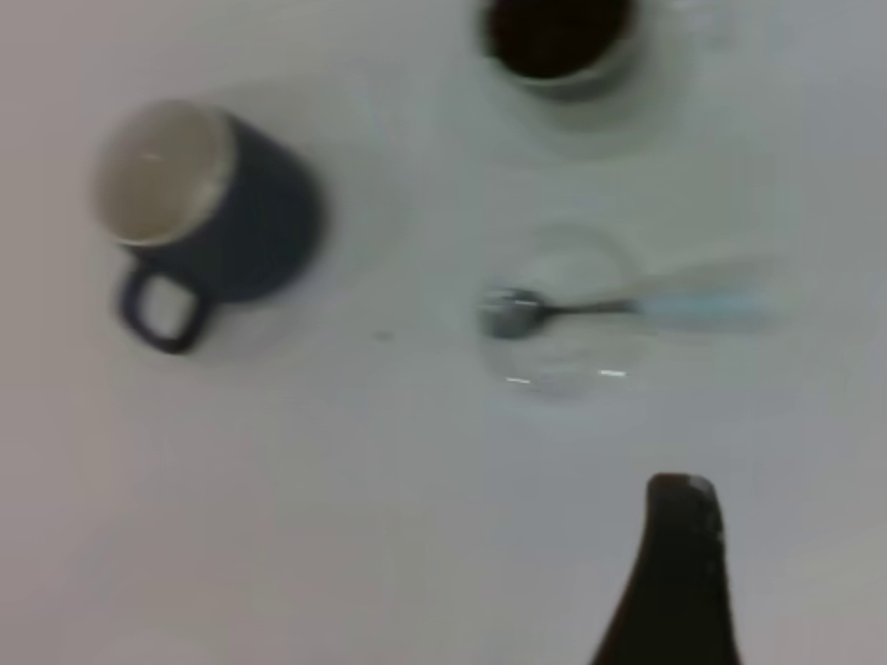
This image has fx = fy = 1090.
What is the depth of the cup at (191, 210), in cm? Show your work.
Physical span ~ 10.7 cm
Endpoints: (129, 119), (252, 299)
Apparent span = sqrt((252 - 129)**2 + (299 - 119)**2) = 218 px
Depth = focal length * physical span / apparent span = 1090 * 10.7 / 218 = 53.5 cm
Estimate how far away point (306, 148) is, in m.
0.618
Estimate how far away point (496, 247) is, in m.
0.562
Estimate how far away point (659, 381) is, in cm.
51.3
